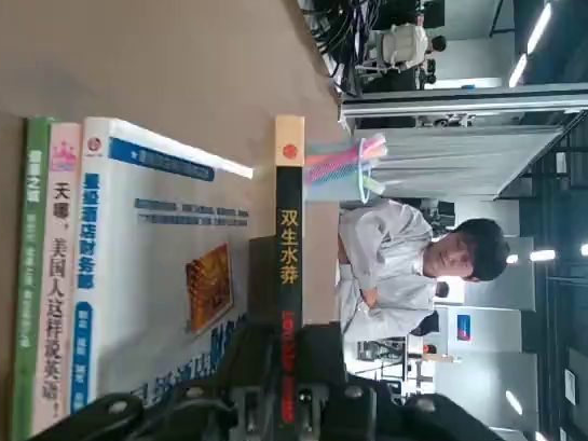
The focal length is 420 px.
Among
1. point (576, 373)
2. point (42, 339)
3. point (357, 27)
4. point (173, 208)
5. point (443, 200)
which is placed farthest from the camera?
point (443, 200)

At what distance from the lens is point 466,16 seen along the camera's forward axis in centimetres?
561.4

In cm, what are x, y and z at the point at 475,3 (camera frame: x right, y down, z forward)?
(246.4, -295.3, 545.2)

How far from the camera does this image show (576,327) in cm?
541.6

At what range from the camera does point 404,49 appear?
475.4cm

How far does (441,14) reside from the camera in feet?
17.52

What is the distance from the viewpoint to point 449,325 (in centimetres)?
619.5

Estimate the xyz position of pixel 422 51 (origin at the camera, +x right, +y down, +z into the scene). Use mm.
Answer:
(1502, -1983, 4749)

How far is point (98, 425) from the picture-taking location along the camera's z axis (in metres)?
0.09

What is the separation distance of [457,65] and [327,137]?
229.24 inches

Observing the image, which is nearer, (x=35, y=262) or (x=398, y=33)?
(x=35, y=262)

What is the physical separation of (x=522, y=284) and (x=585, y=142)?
2215 mm

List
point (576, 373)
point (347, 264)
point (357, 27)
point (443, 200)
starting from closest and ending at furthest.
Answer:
point (357, 27) < point (347, 264) < point (576, 373) < point (443, 200)

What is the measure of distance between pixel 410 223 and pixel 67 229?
4.252 ft

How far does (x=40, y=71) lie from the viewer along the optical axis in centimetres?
19.9

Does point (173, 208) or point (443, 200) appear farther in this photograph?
point (443, 200)

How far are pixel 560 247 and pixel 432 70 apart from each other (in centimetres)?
305.3

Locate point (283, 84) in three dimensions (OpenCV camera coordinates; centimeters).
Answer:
(-1.3, -17.4, 53.0)

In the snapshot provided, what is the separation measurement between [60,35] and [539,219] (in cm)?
697.5

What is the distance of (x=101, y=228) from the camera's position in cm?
18.0

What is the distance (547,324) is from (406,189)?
9.342 ft

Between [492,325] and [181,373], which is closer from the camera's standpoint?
[181,373]

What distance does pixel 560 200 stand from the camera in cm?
556.8
